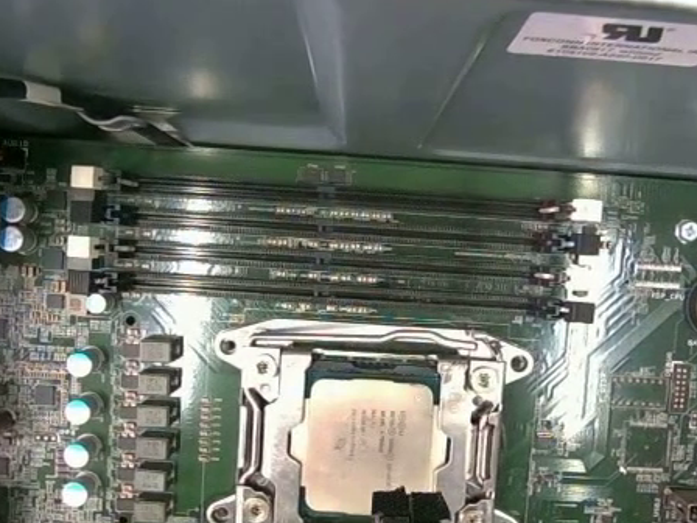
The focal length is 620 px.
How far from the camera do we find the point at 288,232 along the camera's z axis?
0.198m

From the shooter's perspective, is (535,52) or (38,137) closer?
(535,52)

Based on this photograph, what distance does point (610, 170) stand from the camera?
7.39 inches

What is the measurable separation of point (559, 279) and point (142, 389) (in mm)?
135

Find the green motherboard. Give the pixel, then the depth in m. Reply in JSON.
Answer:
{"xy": [623, 413], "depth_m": 0.199}

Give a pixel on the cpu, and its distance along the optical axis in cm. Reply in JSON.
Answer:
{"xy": [369, 444], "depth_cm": 19.3}

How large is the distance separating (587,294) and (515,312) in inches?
0.94

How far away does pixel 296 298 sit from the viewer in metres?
0.199

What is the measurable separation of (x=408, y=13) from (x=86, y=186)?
0.130 meters

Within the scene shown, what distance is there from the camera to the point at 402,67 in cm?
10.7

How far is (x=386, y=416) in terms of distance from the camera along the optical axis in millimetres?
192

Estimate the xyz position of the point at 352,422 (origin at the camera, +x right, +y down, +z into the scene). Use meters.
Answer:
(0.001, 0.051, 0.193)

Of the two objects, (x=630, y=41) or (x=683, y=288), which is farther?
(x=683, y=288)

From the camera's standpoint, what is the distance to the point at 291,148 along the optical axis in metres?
0.198

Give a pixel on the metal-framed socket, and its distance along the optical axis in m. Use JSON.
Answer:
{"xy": [257, 428], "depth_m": 0.195}

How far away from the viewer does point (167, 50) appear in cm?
11.6

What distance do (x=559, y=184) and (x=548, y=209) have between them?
0.011 m

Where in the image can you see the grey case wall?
[263,41]

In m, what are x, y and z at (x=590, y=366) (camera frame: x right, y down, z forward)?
(0.080, 0.035, 0.199)

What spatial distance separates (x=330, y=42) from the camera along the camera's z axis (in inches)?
3.88

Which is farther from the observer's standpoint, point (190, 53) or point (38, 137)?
point (38, 137)
